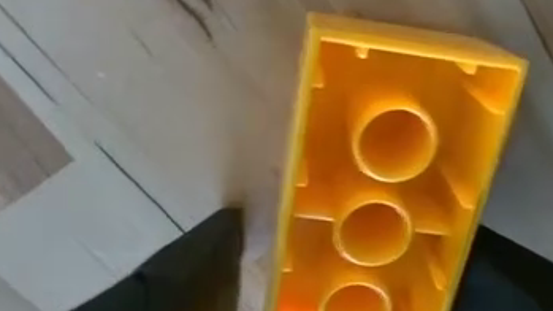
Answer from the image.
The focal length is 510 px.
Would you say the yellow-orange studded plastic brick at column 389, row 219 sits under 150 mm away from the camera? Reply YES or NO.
YES
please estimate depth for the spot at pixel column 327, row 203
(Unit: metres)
0.087 m
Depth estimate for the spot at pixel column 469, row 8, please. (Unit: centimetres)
9.4 cm
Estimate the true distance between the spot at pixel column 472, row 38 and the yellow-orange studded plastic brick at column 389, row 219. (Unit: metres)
0.037 m
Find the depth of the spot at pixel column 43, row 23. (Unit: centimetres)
9.6 cm
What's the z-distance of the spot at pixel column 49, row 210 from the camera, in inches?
4.4 in
